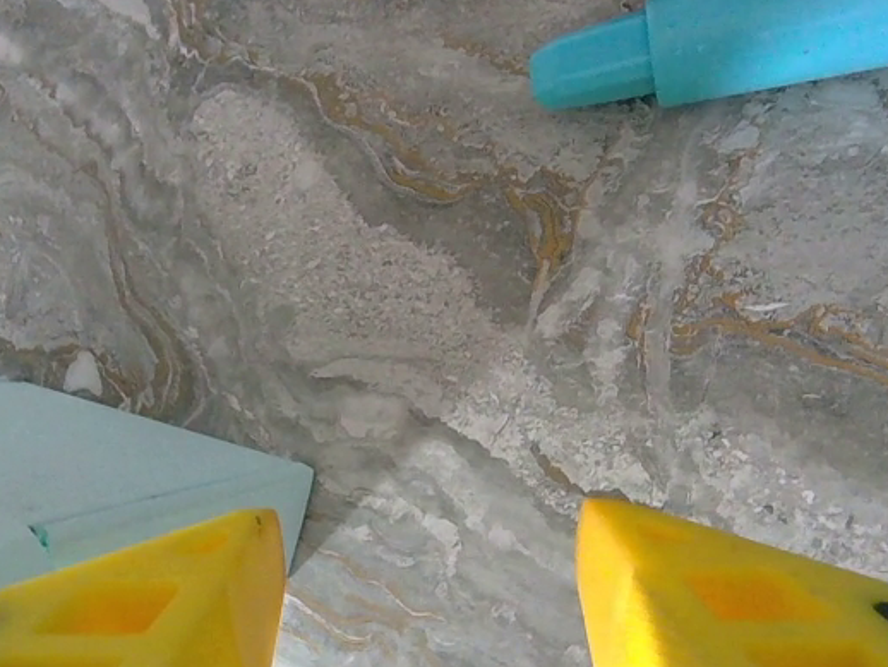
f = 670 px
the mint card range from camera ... 17.8 cm.
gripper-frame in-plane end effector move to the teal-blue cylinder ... 9.1 cm to the right and 5.9 cm up.
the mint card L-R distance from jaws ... 10.7 cm to the left.
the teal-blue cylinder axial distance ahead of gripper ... 11.1 cm.
